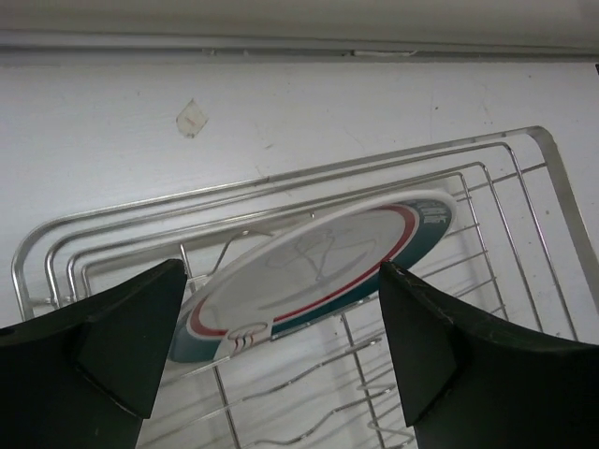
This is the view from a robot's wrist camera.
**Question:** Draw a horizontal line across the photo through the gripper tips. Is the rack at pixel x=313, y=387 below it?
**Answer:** Yes.

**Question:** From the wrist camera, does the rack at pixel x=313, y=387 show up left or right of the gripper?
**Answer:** My answer: right.

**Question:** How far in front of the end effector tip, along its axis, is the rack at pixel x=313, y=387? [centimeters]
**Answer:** Looks like 0.8 cm.

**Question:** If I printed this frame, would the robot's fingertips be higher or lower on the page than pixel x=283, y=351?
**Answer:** In the frame, the robot's fingertips appear higher than pixel x=283, y=351.

